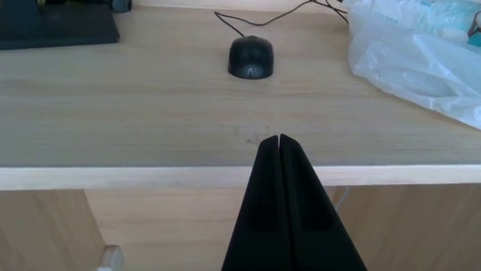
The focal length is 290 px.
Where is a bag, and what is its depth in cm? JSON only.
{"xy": [477, 83], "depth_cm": 26.3}
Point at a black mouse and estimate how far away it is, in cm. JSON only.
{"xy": [251, 57], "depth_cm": 33.1}
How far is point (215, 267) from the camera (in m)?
1.10
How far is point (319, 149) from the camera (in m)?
0.23
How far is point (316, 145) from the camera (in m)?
0.24
